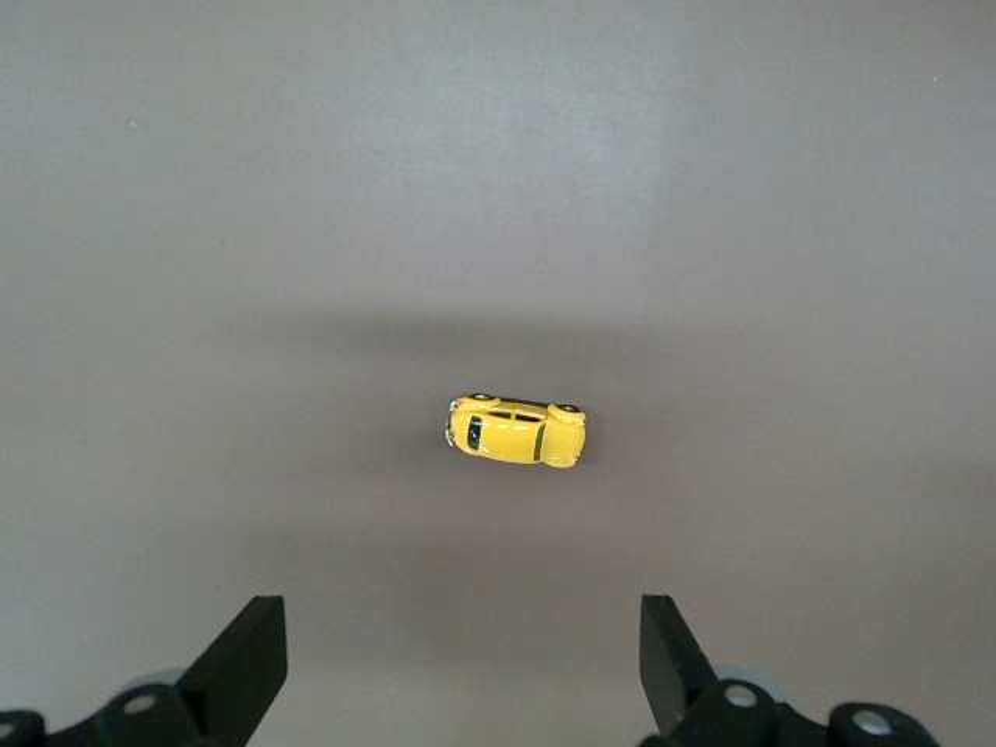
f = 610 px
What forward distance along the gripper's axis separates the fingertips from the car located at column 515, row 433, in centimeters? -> ~29.0 centimeters
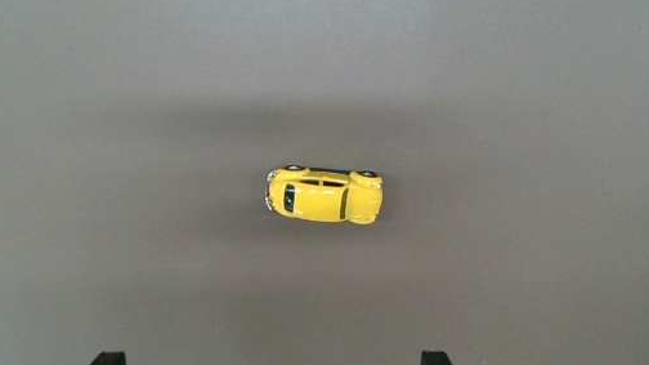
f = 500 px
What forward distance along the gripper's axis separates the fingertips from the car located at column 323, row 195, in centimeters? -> ~28.4 centimeters
